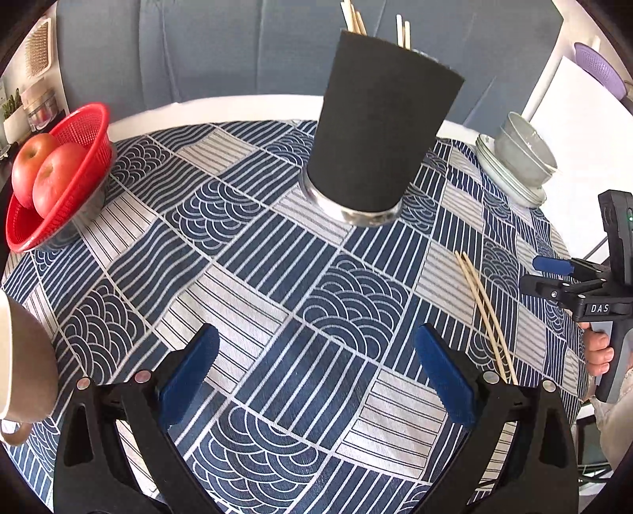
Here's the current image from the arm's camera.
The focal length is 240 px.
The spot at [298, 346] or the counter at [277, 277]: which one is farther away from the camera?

That would be the counter at [277, 277].

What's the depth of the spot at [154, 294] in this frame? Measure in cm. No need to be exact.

I'd say 16 cm.

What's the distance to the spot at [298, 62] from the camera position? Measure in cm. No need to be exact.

32 cm or so.

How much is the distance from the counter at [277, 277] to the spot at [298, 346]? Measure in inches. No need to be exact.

Around 2 in.

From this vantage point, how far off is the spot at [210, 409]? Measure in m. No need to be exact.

About 0.12 m from the camera.

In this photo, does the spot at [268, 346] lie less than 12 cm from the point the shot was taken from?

no

